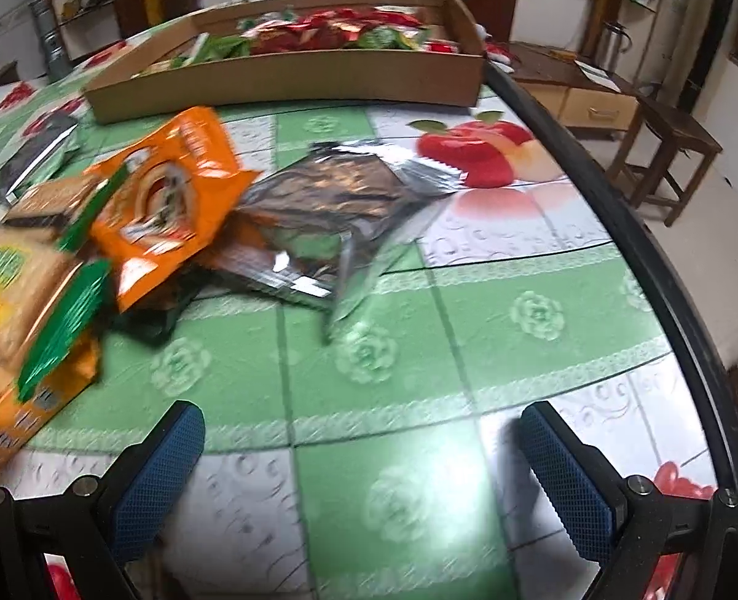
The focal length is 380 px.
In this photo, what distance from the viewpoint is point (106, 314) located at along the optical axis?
13.1 centimetres

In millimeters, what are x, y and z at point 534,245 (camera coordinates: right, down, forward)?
(74, -24, 156)

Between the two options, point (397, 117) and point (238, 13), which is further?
point (238, 13)

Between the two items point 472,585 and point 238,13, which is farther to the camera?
point 238,13

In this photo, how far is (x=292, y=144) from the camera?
0.196 meters

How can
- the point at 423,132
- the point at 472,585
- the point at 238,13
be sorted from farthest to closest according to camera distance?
the point at 238,13
the point at 423,132
the point at 472,585

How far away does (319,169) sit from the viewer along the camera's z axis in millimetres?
148

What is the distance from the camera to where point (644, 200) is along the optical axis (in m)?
1.206

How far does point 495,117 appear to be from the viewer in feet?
0.710

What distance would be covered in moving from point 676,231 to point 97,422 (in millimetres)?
1861

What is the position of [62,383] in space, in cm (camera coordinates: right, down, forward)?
(-11.1, 3.1, 10.2)

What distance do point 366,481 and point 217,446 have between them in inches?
1.88

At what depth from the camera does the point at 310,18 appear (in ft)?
0.980

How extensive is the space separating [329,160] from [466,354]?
0.314ft

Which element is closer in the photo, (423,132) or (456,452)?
(456,452)

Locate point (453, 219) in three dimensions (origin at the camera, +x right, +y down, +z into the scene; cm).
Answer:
(3.8, -3.6, 16.3)

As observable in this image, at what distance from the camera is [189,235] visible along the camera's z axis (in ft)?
0.393

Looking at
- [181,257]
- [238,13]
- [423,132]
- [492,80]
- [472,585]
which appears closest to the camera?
[472,585]

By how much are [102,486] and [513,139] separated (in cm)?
24.6

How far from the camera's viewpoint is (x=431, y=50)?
0.233 m

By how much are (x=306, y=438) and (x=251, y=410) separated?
0.020 m

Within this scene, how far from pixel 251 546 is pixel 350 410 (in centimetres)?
5.3

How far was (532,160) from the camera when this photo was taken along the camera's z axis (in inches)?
7.48
